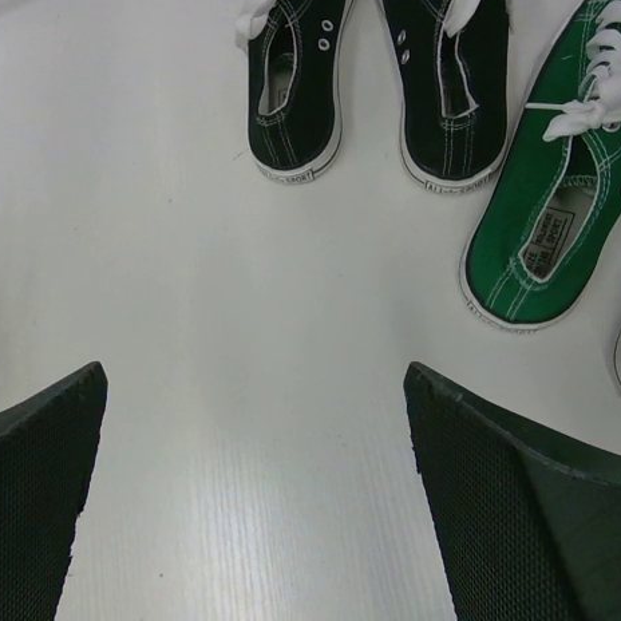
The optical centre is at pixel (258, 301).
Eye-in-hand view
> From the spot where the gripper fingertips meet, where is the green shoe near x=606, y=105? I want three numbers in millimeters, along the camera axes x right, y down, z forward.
(162, -111, 89)
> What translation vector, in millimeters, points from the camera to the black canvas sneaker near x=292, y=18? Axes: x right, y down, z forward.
(22, -180, 331)
